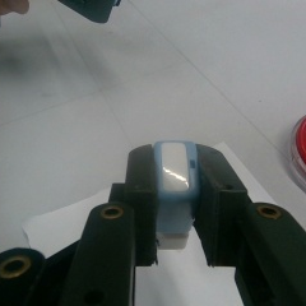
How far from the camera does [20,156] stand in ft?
0.703

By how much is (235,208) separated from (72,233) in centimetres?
12.5

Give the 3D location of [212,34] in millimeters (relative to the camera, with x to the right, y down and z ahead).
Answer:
(64, -128, 301)

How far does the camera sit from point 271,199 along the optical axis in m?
0.176

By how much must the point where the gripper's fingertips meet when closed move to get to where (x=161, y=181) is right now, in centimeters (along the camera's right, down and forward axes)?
(-0.4, 0.3, -2.5)

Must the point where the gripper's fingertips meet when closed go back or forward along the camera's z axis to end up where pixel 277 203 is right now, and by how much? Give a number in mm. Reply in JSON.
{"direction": "forward", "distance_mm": 62}

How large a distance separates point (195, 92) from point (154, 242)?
188 mm

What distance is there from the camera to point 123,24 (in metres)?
0.331

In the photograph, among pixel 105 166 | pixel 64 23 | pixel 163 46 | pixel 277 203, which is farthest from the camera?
pixel 64 23

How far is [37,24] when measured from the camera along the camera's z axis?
1.133 ft

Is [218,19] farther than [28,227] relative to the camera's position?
Yes

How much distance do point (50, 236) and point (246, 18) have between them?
1.005 ft

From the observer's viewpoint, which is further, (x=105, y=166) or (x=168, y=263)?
(x=105, y=166)

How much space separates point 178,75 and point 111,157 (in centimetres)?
10.9

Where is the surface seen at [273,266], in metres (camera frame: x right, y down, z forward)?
(0.024, 0.023, 0.055)

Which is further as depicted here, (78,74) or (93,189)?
(78,74)

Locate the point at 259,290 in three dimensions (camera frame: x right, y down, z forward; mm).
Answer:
(25, 32, 64)

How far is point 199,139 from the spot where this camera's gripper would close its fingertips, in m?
0.104

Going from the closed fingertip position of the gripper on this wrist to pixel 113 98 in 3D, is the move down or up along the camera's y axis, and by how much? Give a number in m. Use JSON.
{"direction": "up", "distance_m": 0.055}

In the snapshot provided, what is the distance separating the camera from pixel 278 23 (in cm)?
30.5

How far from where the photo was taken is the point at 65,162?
0.679ft

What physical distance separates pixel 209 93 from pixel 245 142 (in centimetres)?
6.0

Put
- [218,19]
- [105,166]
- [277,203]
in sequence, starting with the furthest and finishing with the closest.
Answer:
[218,19] → [105,166] → [277,203]

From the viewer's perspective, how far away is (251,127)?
21.5 cm

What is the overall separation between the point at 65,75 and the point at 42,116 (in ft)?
0.189

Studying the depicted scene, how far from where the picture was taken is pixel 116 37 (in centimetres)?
31.3

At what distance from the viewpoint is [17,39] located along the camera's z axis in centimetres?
32.7
